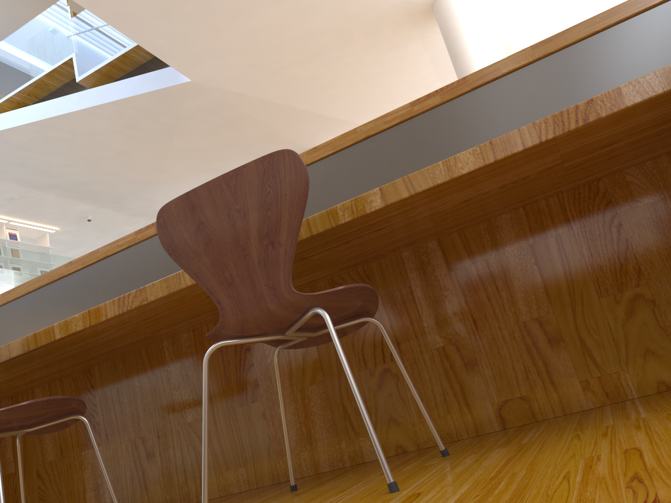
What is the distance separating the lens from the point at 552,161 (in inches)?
51.5

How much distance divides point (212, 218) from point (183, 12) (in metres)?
3.95

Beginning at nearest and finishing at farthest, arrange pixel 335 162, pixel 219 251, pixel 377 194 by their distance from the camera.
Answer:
pixel 219 251, pixel 377 194, pixel 335 162

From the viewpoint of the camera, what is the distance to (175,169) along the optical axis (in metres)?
8.45

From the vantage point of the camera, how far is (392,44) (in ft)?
18.4

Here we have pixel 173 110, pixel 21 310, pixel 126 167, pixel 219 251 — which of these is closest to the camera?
pixel 219 251

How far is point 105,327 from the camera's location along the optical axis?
1.69 meters

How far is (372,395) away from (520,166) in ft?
2.67

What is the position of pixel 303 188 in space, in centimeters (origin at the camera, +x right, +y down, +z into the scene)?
(-7, -13, 117)

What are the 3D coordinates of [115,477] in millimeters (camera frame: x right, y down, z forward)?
(-790, 811, 2083)

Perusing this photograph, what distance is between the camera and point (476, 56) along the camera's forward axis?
15.5ft

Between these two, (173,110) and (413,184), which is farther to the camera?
(173,110)

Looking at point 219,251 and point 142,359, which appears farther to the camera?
point 142,359

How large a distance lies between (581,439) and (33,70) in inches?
289

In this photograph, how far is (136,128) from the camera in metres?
6.86

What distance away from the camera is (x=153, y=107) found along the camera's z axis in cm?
627

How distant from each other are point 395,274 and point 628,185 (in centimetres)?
67

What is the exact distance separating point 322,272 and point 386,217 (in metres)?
0.41

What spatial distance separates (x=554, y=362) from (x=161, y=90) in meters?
5.30

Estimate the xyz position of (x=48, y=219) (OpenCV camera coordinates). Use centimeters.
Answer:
(-512, -58, 1036)

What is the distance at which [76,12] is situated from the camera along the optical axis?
882 centimetres

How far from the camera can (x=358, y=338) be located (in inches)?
69.7

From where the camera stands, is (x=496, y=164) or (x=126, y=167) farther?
(x=126, y=167)
